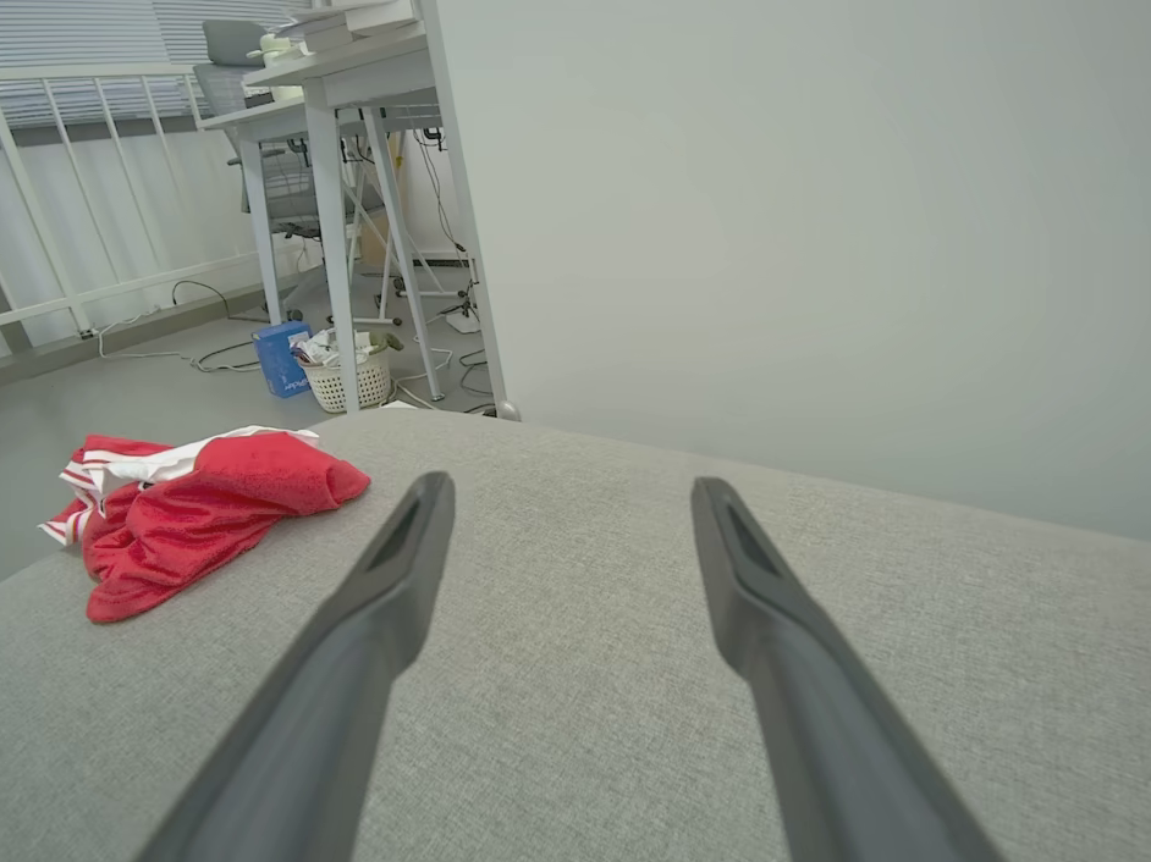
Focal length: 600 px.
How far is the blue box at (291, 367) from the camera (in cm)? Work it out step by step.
Physical size ≈ 20.3 cm
Endpoints: (279, 325), (298, 392)
Apparent size = √((298 - 279)² + (392 - 325)²) = 70 px
Depth = focal length · physical size / apparent size = 600 · 20.3 / 70 = 174.0 cm
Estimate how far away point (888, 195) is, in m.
0.489
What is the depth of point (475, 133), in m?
0.727
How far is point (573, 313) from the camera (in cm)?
75.2
